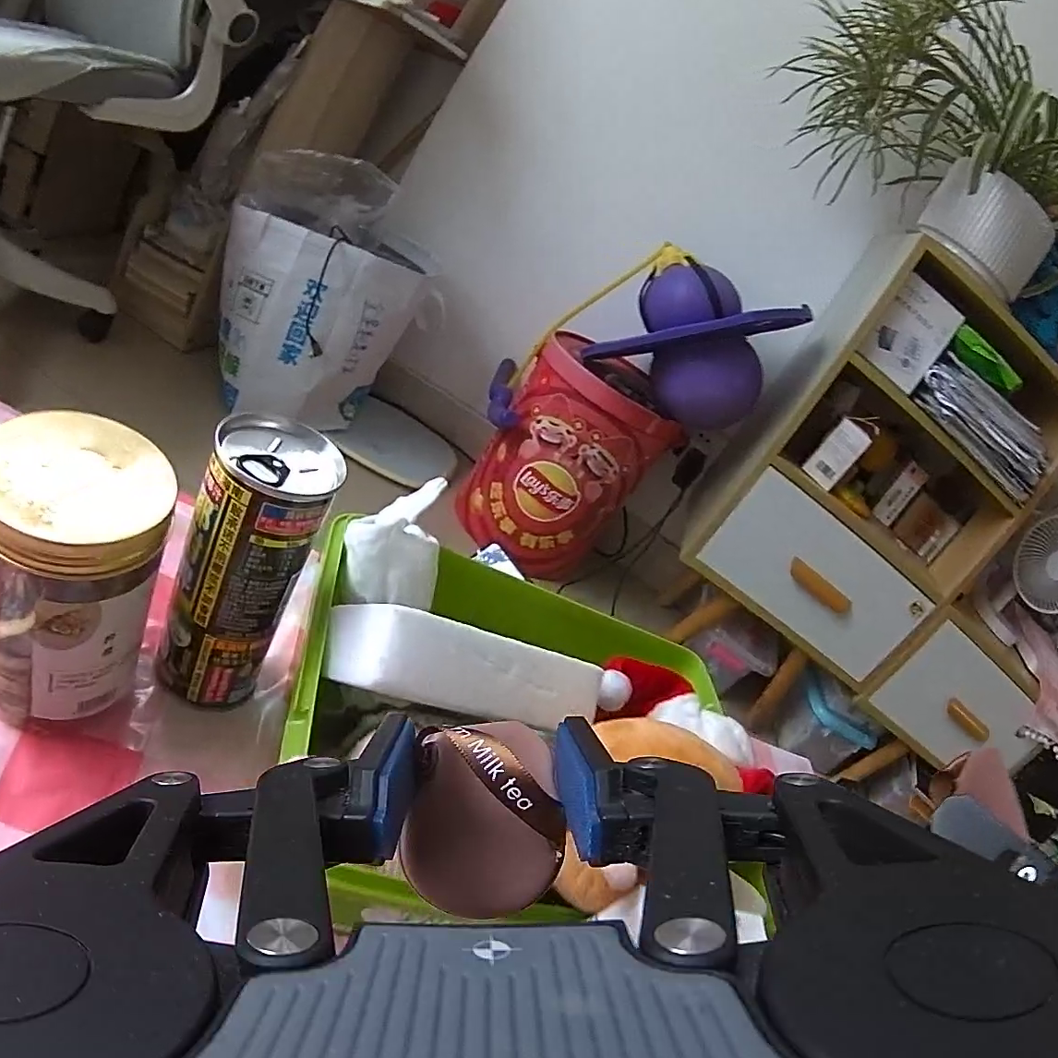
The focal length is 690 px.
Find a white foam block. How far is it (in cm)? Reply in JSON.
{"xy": [412, 656], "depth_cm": 23.5}
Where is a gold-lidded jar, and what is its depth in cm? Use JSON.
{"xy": [68, 498], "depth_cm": 20.5}
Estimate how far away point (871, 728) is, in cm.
108.9
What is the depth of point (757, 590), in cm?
99.5
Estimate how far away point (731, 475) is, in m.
1.01
